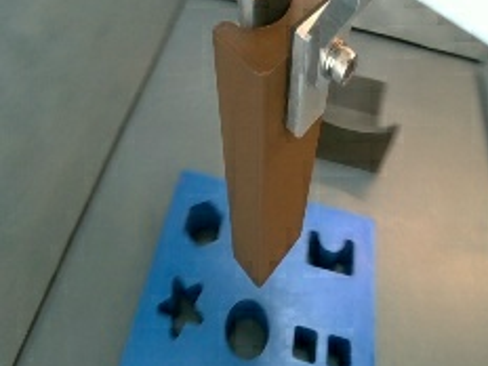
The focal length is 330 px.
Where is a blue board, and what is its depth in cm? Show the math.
Pixel: (312, 318)
Edge pixels: (141, 300), (373, 300)
Span in the image = 373 − 141 = 232 px
Real span ≈ 22.9 cm
Distance = focal length × real span / span in the image = 330 × 22.9 / 232 = 32.6 cm
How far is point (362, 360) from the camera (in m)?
0.306
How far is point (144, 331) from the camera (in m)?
0.307
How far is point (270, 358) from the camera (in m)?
0.303
